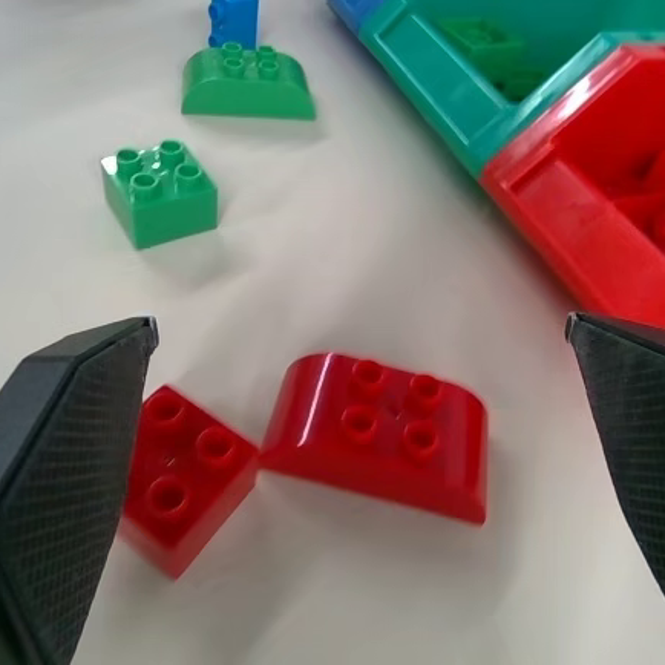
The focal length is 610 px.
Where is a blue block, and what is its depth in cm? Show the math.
Position in the image: (232, 9)
Edges: (210, 17), (256, 17)
Size in the image = 256 - 210 = 46 px
Actual size: about 2.3 cm
Depth = focal length * actual size / size in the image = 610 * 2.3 / 46 = 30.5 cm
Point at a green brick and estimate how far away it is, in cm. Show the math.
Position in the image: (160, 193)
Edges: (110, 205), (207, 177)
Size in the image = sqrt((207 - 110)^2 + (205 - 177)^2) = 101 px
Actual size: about 3.6 cm
Depth = focal length * actual size / size in the image = 610 * 3.6 / 101 = 21.7 cm
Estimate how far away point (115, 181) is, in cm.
20.4
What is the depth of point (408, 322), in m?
0.201
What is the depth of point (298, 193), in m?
0.242
